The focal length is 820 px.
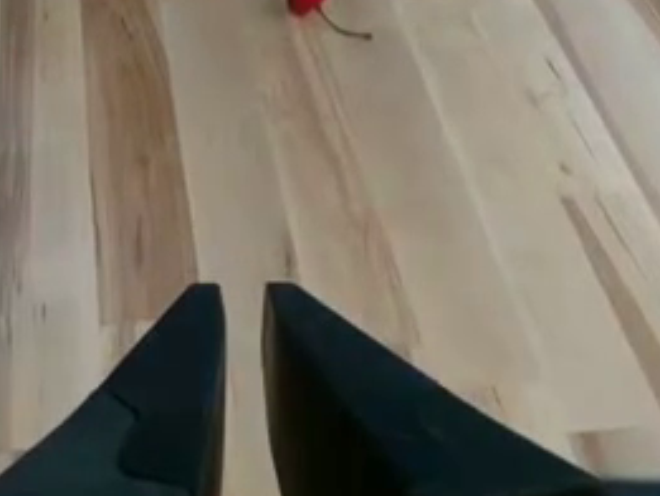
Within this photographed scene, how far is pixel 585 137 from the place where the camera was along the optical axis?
447mm

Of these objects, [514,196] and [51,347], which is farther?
[514,196]

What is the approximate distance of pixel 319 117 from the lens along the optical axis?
0.418m

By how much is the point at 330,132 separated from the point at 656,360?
0.567ft

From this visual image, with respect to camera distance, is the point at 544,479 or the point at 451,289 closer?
the point at 544,479

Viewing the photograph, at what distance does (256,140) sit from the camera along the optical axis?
15.77 inches

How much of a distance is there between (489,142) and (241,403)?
0.635 ft

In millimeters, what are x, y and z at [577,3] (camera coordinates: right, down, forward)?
(145, -147, 512)

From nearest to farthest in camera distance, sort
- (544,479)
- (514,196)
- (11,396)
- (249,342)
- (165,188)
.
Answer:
(544,479) < (11,396) < (249,342) < (165,188) < (514,196)

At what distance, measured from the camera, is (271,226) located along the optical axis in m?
0.373

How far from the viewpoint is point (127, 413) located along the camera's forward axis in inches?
2.69

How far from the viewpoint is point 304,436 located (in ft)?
0.277

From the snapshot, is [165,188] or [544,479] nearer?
[544,479]

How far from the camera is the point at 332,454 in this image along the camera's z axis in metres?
0.076

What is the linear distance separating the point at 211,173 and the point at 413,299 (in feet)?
0.353

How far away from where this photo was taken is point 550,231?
40.5cm

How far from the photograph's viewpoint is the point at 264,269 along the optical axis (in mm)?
359

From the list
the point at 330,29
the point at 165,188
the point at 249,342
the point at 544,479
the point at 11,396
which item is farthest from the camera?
the point at 330,29

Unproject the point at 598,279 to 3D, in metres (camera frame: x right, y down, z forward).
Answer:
(0.116, 0.013, 0.395)

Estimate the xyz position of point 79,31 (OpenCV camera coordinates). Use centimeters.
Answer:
(-13.4, -11.6, 41.8)

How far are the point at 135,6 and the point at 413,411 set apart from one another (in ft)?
1.347

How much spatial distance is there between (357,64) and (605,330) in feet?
0.588

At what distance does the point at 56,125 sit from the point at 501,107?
0.757 ft
